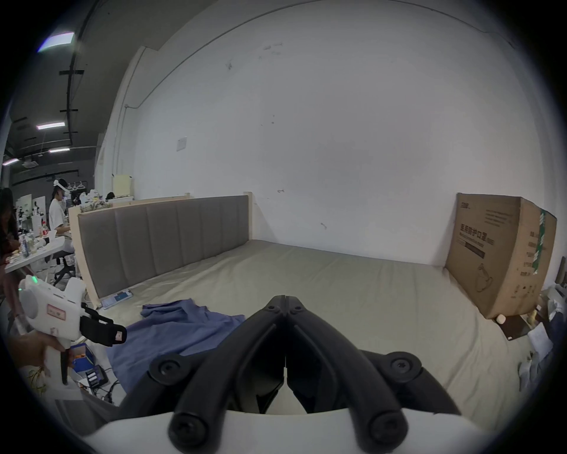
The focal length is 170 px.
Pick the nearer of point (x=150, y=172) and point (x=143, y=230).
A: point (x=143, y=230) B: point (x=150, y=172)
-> A
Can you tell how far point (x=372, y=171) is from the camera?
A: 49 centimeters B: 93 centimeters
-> B
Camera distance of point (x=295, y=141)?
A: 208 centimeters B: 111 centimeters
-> B
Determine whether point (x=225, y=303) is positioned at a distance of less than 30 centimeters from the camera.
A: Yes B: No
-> B
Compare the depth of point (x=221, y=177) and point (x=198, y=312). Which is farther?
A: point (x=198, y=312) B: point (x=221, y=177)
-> B
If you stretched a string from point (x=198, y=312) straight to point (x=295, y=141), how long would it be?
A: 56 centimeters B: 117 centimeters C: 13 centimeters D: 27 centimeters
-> B
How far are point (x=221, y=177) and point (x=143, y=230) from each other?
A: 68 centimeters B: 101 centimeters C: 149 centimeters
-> B
